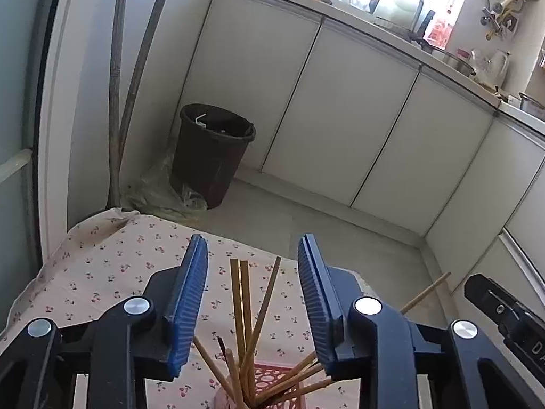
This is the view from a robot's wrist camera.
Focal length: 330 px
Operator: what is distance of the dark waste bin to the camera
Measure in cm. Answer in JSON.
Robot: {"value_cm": 100.5}
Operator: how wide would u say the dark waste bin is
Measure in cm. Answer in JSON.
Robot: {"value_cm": 21.6}
